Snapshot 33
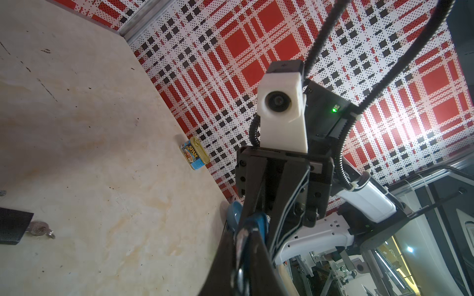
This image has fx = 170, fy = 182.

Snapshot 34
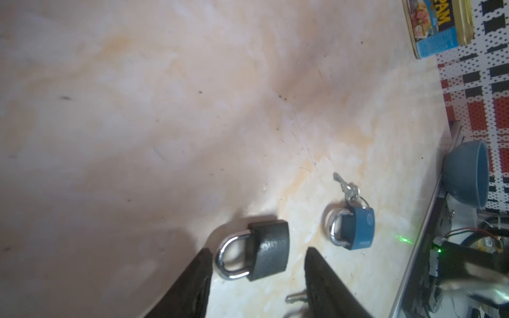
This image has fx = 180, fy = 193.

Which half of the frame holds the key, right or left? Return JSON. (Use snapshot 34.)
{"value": "right"}
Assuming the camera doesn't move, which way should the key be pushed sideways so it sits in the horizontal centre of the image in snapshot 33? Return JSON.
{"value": "right"}
